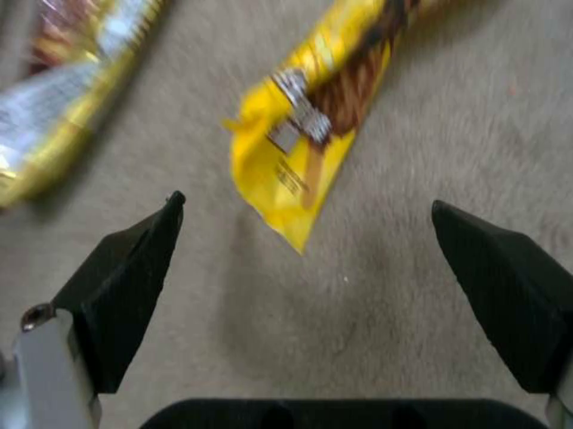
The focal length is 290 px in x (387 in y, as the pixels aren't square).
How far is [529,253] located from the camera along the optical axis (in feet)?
0.274

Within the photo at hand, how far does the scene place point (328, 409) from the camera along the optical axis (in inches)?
1.97

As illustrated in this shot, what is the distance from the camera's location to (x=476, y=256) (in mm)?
95

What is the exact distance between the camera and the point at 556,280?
7.5cm
